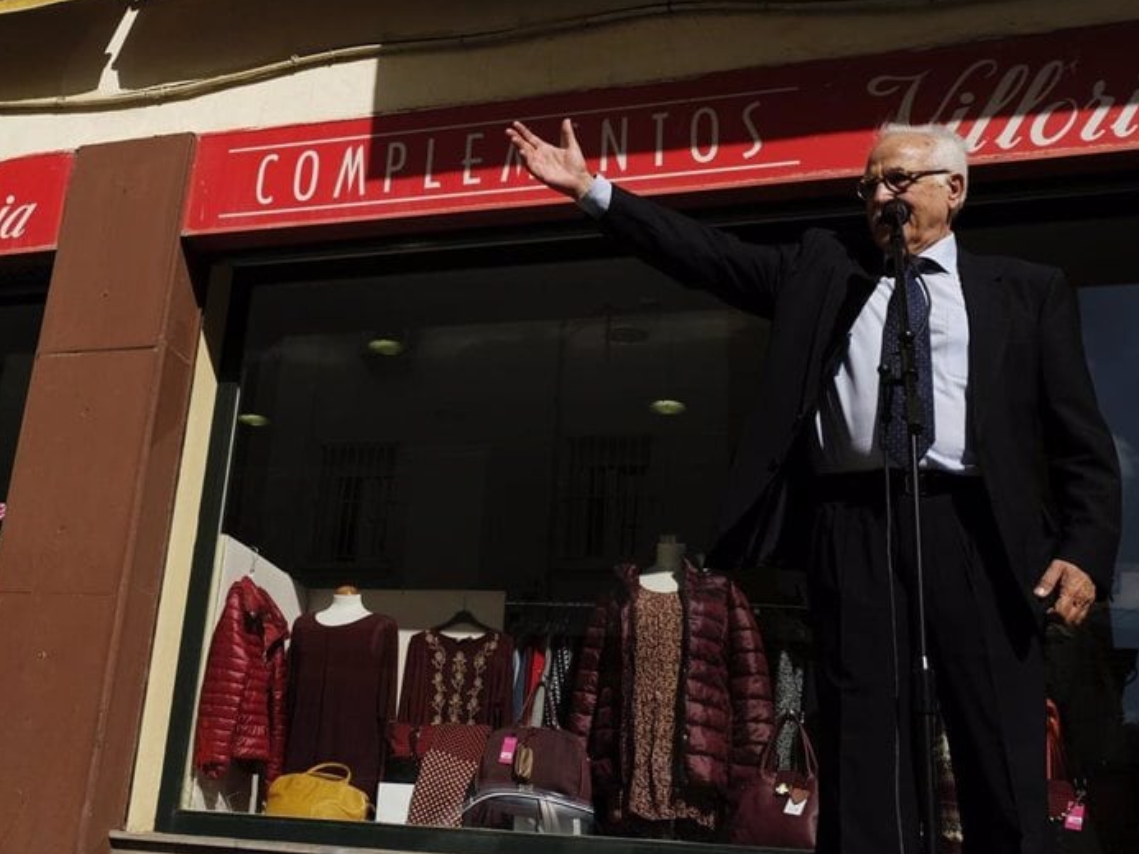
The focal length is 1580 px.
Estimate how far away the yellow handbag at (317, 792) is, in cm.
616.8
